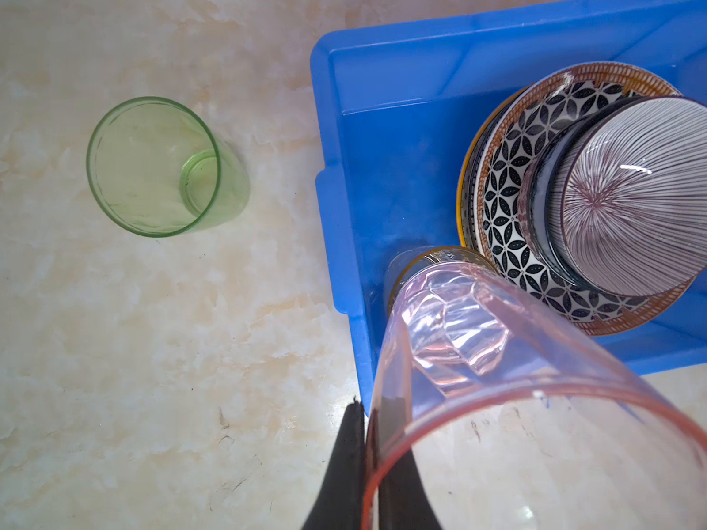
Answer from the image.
**Question:** What's the z-distance of the surface at (201, 390) from the camera?
**Answer:** It's roughly 304 mm from the lens.

**Question:** Depth of the surface at (336, 104) from the viewer?
**Answer:** It's roughly 194 mm from the lens.

**Question:** How far are the surface at (336, 104) and the surface at (583, 319) from each other?
**Answer:** The distance is about 255 mm.

**Question:** In terms of depth, which comes first from the camera: the surface at (248, 149) or the surface at (583, 319)?
**Answer:** The surface at (583, 319) is nearer the lens.

**Question:** Calculate the distance from the surface at (321, 130) to the surface at (64, 372).
**Answer:** It's about 331 mm.

